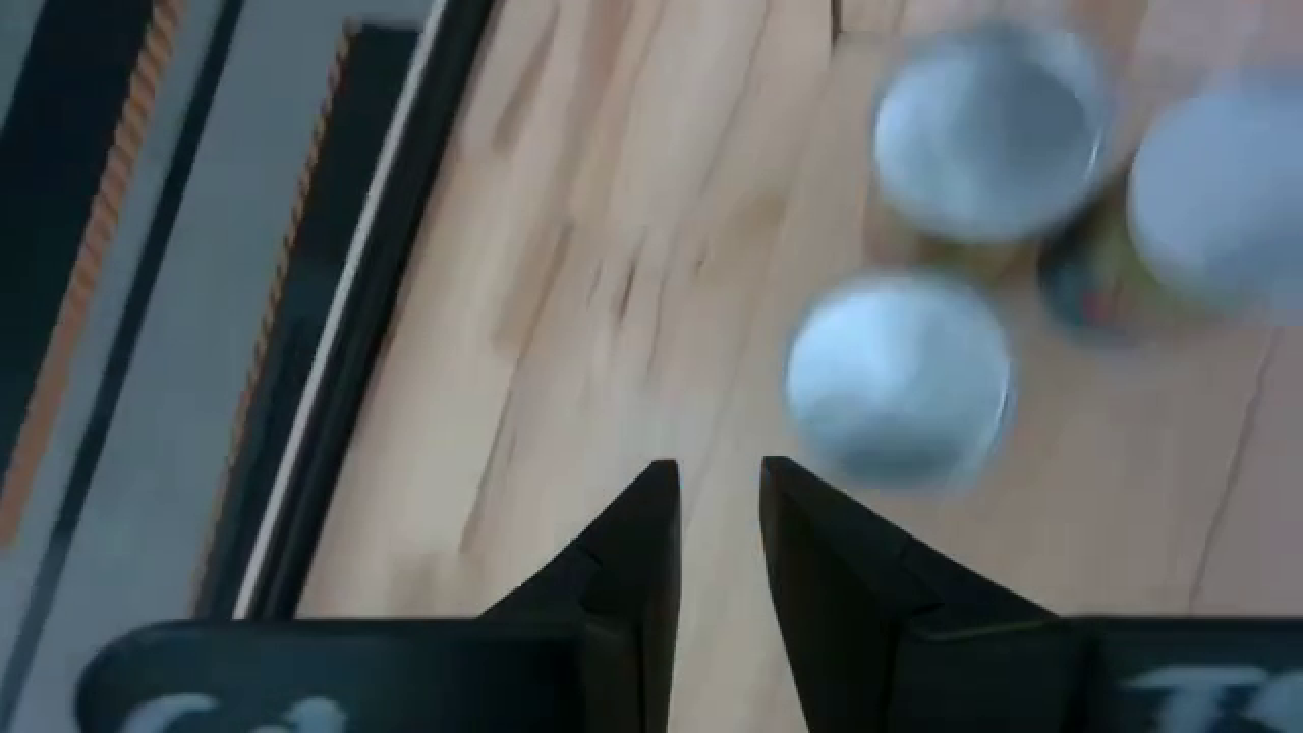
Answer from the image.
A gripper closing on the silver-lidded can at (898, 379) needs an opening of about 6.6 cm.
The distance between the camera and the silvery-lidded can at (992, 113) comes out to 19.9 cm.
